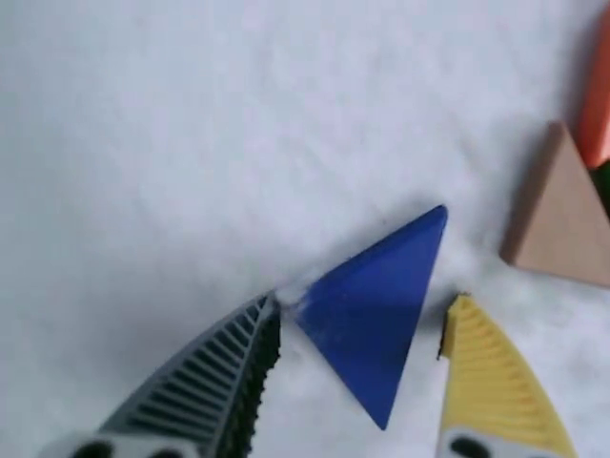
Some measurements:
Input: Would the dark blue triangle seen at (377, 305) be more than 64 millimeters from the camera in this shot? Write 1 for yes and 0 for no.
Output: 1
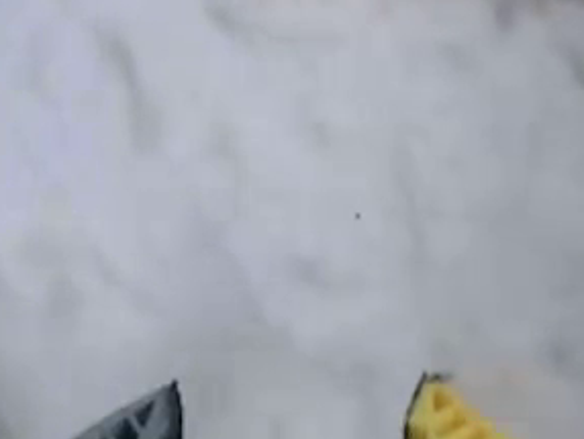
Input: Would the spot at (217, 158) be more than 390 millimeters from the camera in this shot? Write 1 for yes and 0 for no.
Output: 0
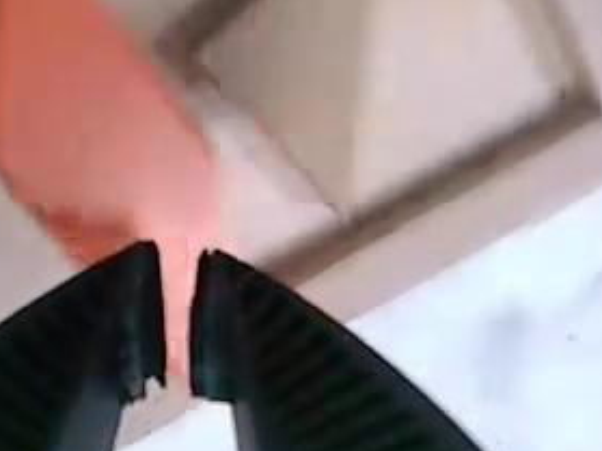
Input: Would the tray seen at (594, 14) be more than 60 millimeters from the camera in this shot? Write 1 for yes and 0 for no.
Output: 1
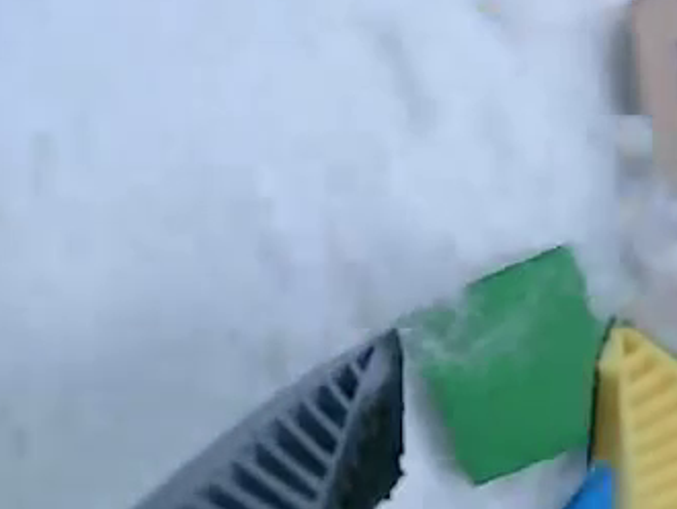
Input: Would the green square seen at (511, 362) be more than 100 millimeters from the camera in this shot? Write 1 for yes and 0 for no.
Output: 1
